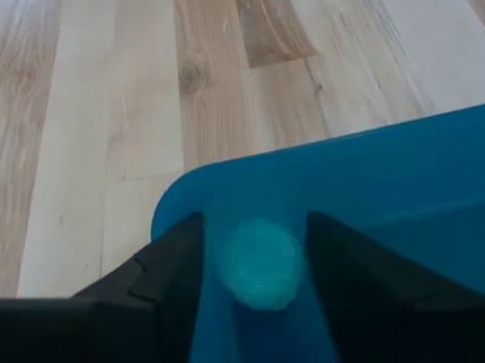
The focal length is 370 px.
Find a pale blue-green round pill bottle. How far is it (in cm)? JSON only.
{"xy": [261, 262], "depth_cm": 9.8}
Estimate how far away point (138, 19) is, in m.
0.26
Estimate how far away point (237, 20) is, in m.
0.24
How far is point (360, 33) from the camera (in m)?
0.22
